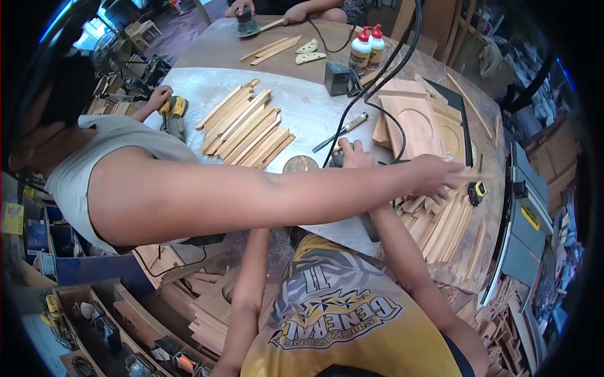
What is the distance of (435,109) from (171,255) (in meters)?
1.421

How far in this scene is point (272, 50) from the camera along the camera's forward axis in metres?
0.638

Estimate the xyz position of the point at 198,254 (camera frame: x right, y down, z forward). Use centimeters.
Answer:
(-61.0, 36.2, 108.9)

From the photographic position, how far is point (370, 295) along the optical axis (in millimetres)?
312

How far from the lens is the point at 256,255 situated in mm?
452

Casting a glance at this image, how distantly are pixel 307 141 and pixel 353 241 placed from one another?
1.091ft

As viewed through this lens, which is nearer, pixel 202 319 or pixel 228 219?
pixel 228 219

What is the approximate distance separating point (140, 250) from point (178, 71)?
1.060 metres

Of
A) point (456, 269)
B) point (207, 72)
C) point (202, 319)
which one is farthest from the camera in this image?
point (202, 319)

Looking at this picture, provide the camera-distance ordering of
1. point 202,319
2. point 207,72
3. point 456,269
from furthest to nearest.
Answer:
point 202,319
point 207,72
point 456,269

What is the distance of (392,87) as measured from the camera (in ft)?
1.396

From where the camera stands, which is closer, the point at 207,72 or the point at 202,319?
the point at 207,72

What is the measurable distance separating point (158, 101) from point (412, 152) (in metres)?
0.827

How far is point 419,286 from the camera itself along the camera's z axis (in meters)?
0.294

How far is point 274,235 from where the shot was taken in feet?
4.600

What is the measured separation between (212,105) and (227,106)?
0.318 feet

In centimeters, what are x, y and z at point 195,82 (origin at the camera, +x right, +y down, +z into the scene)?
(-43.7, -51.2, 66.8)

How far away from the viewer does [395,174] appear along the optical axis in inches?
11.17

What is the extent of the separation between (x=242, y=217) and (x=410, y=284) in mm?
354

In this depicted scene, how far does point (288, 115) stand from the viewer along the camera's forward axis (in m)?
0.604

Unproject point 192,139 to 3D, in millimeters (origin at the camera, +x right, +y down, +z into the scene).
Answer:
(-387, -225, 643)

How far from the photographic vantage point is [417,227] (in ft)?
1.588

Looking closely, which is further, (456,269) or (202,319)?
(202,319)
